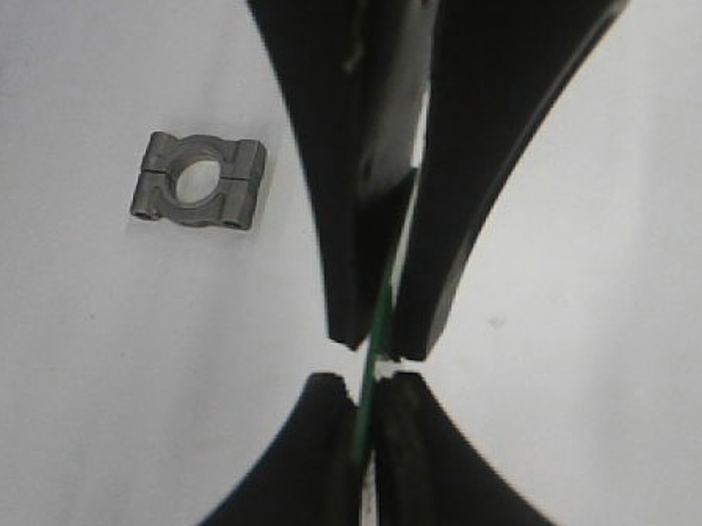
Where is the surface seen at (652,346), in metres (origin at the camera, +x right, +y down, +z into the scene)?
(0.108, 0.030, 0.275)

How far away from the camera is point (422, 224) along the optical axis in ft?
0.40

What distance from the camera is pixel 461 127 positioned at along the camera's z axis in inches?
4.41

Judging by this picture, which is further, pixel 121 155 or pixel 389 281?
pixel 121 155

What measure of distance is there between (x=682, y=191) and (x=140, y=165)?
0.747 ft

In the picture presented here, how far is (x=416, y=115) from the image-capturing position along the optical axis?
0.15 m

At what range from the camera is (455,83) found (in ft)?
0.36

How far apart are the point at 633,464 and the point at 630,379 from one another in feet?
0.10

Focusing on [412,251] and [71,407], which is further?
[71,407]

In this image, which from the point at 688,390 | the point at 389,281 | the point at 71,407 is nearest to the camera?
the point at 389,281

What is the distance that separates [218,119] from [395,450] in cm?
27.1

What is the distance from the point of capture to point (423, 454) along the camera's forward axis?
9.4 cm

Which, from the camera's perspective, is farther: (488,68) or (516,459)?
(516,459)

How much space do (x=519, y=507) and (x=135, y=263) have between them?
0.897 feet

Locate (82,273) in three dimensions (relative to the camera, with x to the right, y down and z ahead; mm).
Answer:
(-116, 4, 335)

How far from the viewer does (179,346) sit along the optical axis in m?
0.31

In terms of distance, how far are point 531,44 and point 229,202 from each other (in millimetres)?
227

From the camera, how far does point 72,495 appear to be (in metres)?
0.30

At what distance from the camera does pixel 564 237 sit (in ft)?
0.97

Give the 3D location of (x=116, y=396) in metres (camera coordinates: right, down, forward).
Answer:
(-0.094, 0.054, 0.313)

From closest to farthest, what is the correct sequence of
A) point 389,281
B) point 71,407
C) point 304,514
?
point 304,514, point 389,281, point 71,407

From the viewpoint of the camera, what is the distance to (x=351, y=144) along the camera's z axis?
0.12m

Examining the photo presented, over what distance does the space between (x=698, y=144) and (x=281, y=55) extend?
0.755 feet
